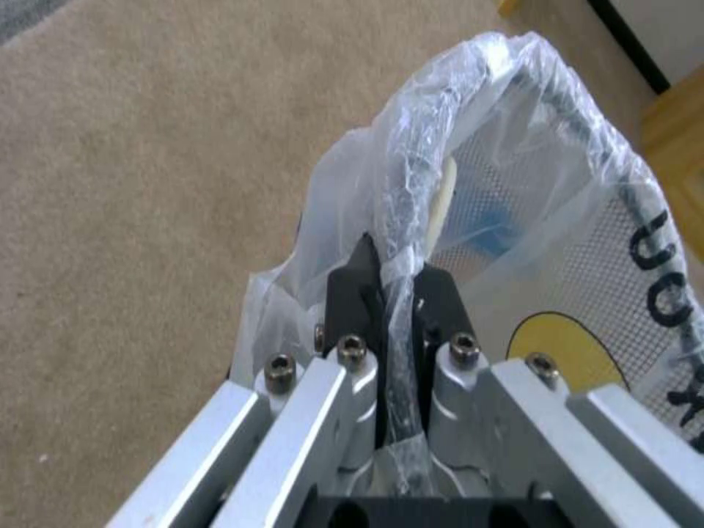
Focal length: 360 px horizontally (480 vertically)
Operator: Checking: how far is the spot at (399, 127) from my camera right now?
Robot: Maybe 121mm.
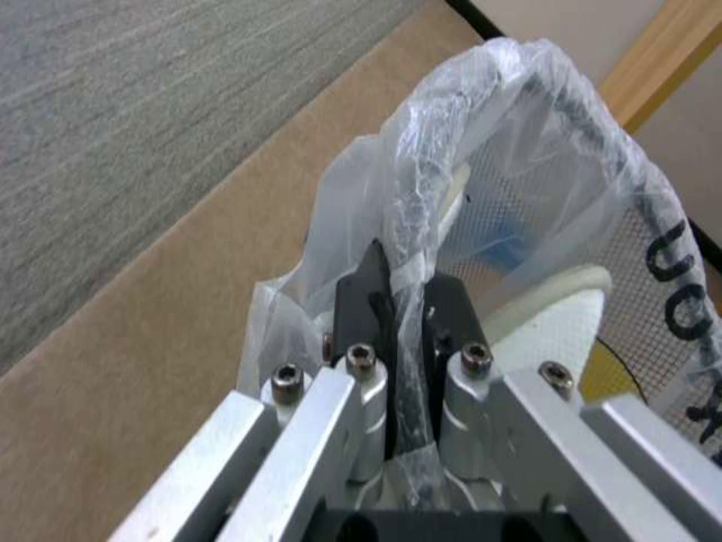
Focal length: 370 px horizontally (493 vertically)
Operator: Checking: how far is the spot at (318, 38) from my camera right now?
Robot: Maybe 855mm.
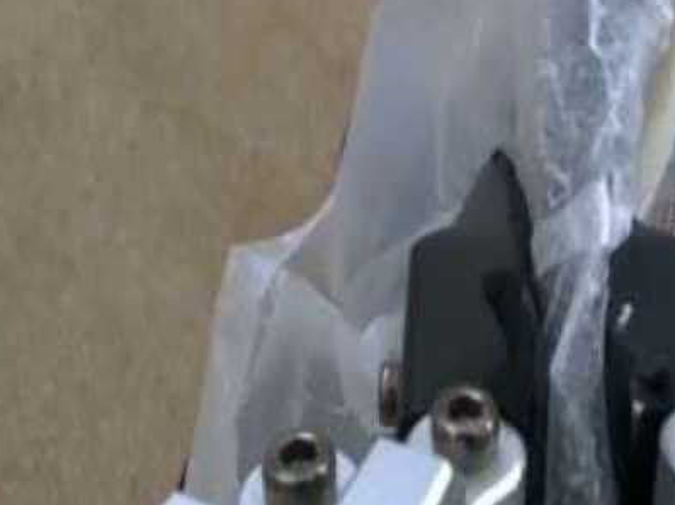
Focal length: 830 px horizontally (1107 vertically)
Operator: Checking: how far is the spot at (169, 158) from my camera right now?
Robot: Maybe 482mm.
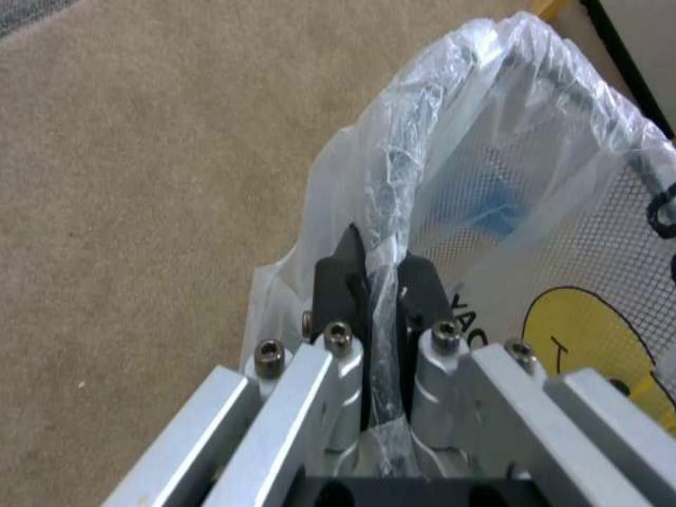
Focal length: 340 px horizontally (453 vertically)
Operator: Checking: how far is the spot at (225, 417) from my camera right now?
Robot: Maybe 74mm.
